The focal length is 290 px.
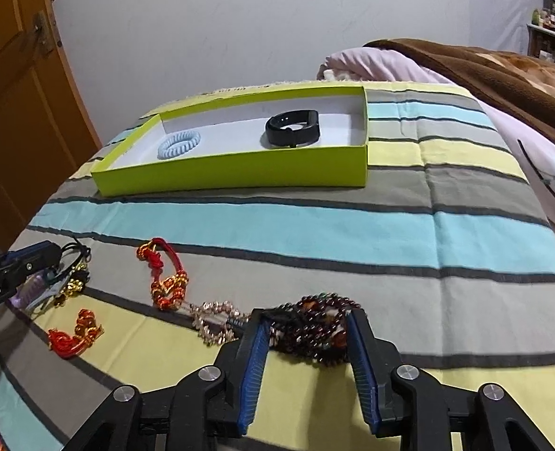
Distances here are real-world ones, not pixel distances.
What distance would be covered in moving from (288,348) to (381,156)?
17.9 centimetres

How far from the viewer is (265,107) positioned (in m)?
0.33

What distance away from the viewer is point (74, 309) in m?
0.18

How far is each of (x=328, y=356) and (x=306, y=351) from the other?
0.033 ft

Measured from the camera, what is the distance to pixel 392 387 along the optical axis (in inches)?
2.71

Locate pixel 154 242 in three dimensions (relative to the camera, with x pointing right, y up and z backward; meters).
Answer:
(-0.092, -0.012, -0.203)

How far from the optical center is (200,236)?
0.20 meters

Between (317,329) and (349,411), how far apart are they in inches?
1.57

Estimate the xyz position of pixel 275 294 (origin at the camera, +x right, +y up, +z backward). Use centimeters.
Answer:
(-0.1, -3.7, -15.4)

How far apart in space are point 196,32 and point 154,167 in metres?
1.17

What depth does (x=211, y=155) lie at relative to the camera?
0.21 m

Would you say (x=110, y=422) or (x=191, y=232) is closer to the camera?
(x=110, y=422)

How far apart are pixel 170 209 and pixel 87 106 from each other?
1.35 metres

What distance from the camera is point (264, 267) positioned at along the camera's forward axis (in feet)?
0.56

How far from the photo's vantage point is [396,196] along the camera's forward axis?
19.1 cm

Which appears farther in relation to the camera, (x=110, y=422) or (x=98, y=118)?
(x=98, y=118)

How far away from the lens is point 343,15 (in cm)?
109.6

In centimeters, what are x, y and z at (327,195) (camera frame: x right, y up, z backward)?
(3.6, 2.2, -20.6)

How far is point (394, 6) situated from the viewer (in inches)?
42.26

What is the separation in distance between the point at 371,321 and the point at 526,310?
3.49 inches

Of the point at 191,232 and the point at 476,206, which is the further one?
the point at 191,232

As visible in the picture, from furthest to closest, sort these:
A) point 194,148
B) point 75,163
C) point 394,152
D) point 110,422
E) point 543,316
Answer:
point 75,163 → point 194,148 → point 394,152 → point 543,316 → point 110,422

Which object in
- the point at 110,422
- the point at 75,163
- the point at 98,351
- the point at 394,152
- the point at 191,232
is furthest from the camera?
the point at 75,163
